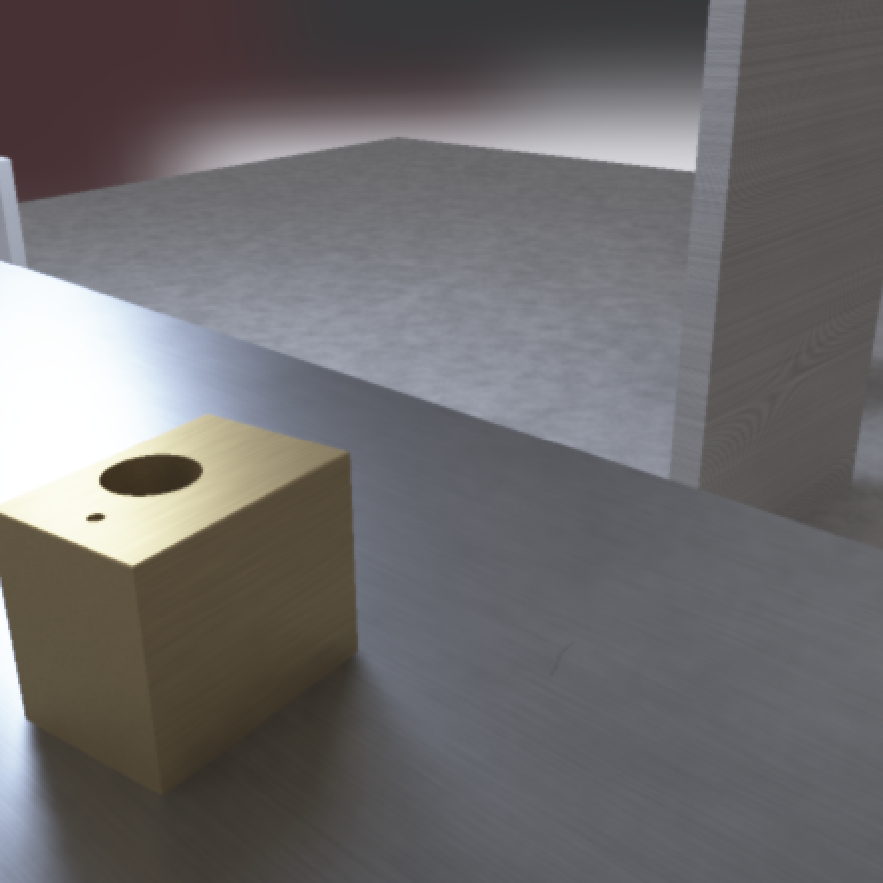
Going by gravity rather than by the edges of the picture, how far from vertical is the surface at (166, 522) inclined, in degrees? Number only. 90
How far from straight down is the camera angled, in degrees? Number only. 67
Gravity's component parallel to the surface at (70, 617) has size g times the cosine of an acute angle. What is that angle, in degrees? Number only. 0
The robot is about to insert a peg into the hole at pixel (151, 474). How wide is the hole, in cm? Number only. 2.5
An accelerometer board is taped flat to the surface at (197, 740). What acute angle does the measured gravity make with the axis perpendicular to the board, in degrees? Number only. 90
